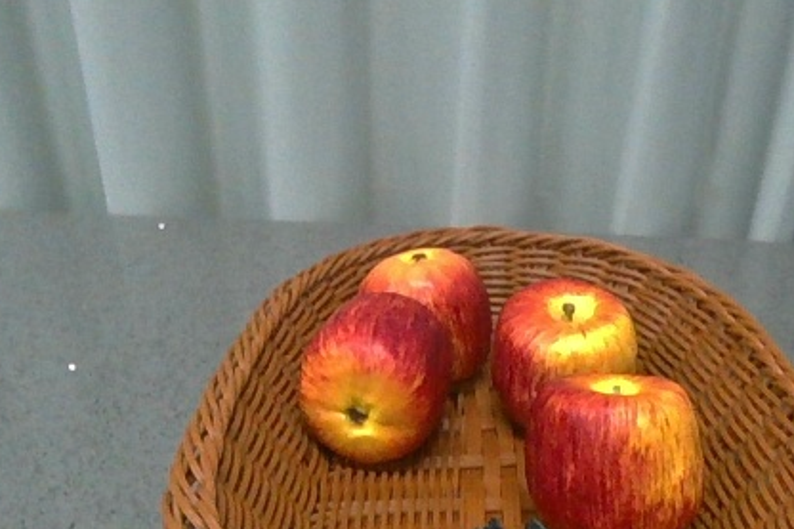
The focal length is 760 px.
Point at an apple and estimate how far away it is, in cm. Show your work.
Pixel: (613, 461)
Endpoints: (525, 464), (703, 464)
Span in pixels = 703 − 525 = 178 px
True span ≈ 6.4 cm
Depth = focal length × true span / span in pixels = 760 × 6.4 / 178 = 27.3 cm
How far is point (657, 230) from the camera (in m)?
0.672
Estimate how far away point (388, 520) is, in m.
0.314
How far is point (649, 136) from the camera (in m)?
0.627
